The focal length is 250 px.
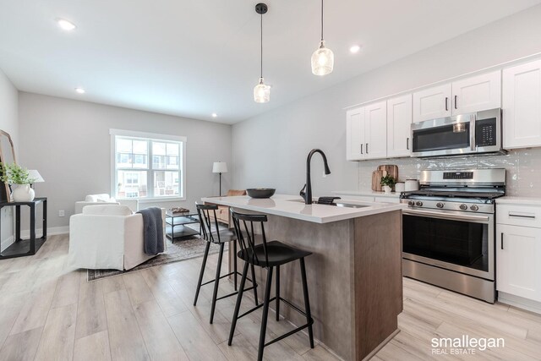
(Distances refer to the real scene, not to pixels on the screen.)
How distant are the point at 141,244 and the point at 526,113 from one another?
4359mm

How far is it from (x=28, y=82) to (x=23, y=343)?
4355 mm

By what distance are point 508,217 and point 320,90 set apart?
3.26 m

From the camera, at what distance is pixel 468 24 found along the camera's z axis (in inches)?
102

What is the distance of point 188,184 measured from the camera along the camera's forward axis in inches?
255

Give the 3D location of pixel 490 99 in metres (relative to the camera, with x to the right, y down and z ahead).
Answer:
(2.14, -0.79, 2.40)

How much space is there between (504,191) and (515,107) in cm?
82

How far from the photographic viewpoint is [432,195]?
2.58 metres

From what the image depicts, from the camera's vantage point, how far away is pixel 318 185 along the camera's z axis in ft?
15.1

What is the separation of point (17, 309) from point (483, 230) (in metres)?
4.15

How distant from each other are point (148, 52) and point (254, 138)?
3.38 metres

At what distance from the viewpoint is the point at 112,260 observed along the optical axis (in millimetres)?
2957

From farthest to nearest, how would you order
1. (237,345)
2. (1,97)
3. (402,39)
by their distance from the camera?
(1,97)
(402,39)
(237,345)

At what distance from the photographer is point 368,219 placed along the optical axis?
1548mm

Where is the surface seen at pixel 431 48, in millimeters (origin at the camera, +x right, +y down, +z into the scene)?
(1987, -1627, 3041)

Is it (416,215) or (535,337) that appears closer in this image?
(535,337)

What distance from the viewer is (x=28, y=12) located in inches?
94.6

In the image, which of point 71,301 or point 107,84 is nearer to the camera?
point 71,301

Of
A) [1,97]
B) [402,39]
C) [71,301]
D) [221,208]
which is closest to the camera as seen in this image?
[71,301]

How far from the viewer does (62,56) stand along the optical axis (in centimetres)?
325

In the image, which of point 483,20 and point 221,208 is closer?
point 483,20

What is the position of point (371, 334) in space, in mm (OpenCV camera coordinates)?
(646, 983, 1575)

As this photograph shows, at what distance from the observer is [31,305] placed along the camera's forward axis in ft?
7.16
